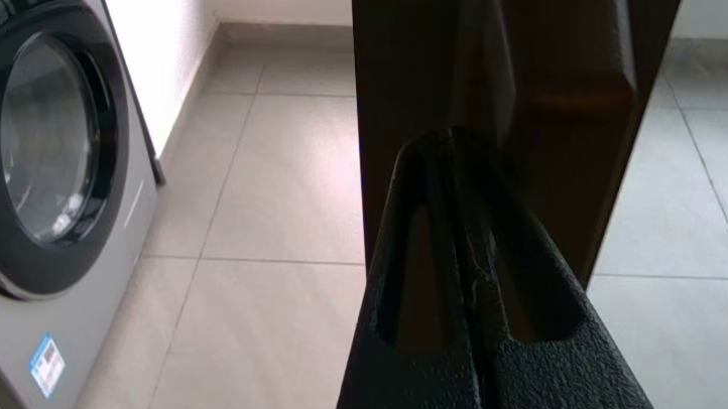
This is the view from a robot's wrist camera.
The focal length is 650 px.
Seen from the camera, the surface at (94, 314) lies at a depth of 126 cm.
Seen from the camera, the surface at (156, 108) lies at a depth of 157 cm.
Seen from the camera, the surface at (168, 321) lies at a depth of 138 cm.
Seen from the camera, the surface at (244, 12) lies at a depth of 202 cm.
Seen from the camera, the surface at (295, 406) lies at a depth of 125 cm.
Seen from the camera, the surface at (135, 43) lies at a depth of 143 cm.
